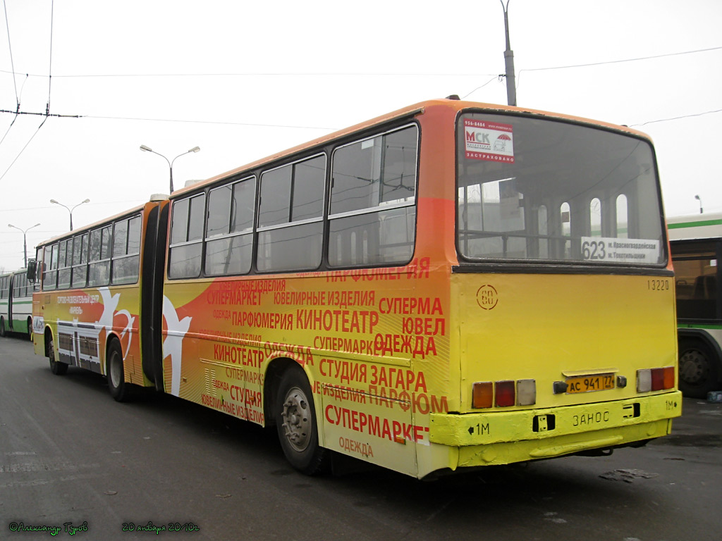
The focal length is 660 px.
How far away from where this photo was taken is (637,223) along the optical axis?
5.54 meters

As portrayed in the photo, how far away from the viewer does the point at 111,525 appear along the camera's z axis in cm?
489

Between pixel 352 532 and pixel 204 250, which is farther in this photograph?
pixel 204 250

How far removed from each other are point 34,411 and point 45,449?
295 centimetres

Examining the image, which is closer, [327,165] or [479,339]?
[479,339]

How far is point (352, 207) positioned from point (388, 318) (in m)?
1.09

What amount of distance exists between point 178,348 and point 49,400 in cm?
375

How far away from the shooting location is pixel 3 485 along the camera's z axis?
6.00m

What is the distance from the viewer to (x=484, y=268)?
14.9ft

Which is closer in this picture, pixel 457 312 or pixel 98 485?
pixel 457 312

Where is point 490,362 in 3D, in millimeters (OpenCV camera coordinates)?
(870, 618, 4469)

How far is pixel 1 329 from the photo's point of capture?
34688 millimetres

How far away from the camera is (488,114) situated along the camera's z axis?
4.85 meters

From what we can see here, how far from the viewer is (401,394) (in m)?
4.73

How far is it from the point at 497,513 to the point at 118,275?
27.1 ft

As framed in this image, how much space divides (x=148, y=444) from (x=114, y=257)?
4.80 m

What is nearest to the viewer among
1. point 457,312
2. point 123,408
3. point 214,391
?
point 457,312

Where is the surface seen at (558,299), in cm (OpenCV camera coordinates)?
(144, 21, 483)

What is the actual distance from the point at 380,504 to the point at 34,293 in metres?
13.8

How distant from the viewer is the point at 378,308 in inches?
197

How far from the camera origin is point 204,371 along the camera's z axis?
8.07 meters

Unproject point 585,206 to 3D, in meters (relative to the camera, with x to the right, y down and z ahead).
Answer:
(1.76, -0.50, 5.21)

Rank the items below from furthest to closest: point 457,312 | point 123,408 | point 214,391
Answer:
1. point 123,408
2. point 214,391
3. point 457,312
